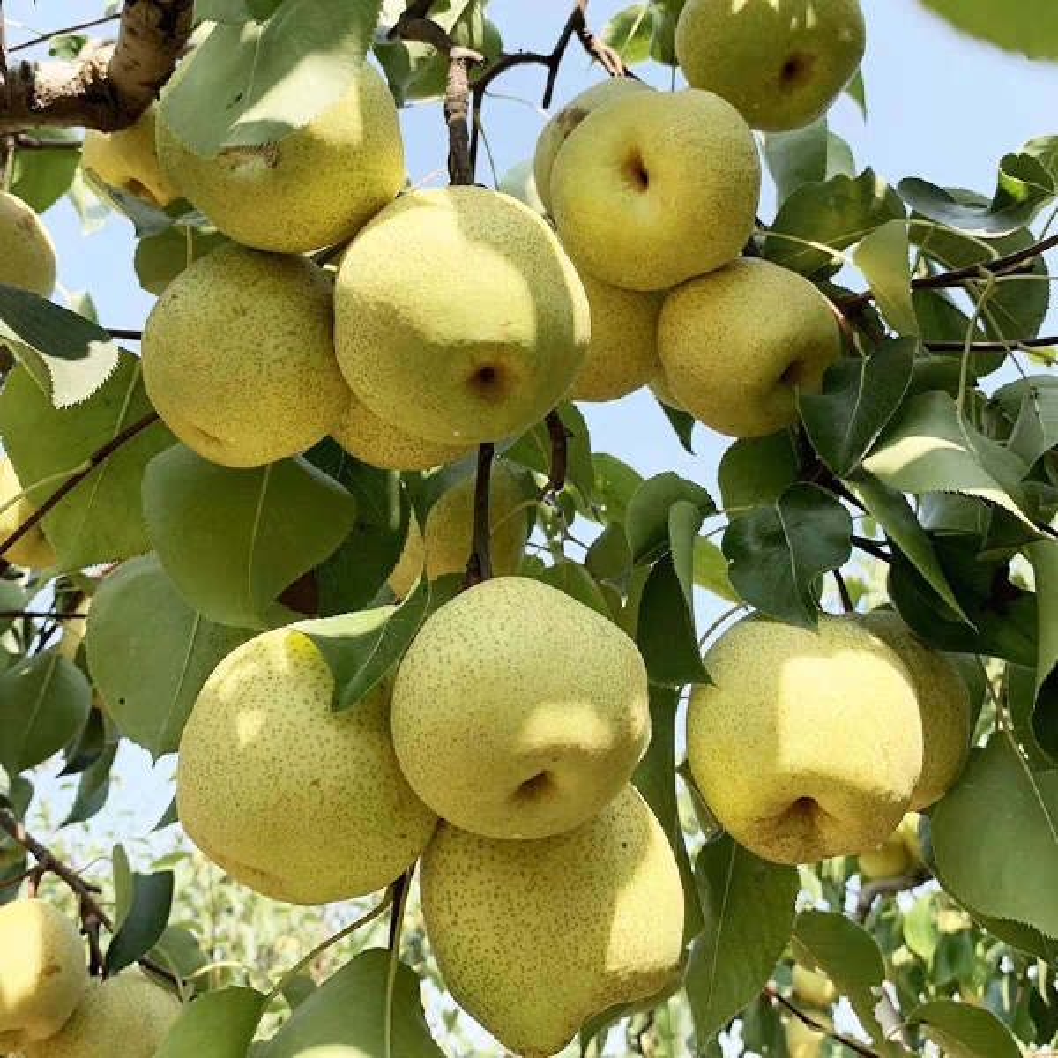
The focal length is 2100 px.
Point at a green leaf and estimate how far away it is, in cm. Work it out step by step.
Location: (240, 531)
Opposite edges: (147, 522), (342, 538)
Span in the image = sqrt((342 - 147)**2 + (538 - 522)**2) = 196 px
Physical span ~ 6.8 cm
Depth = focal length * physical span / span in the image = 2100 * 6.8 / 196 = 72.9 cm
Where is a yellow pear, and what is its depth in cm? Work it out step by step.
Location: (297, 776)
Opposite edges: (223, 663), (371, 889)
Span in the image = sqrt((371 - 223)**2 + (889 - 663)**2) = 270 px
Physical span ~ 8.0 cm
Depth = focal length * physical span / span in the image = 2100 * 8.0 / 270 = 62.2 cm
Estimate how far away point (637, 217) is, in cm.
76.3
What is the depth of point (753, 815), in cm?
67.7
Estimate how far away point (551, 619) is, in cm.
60.8
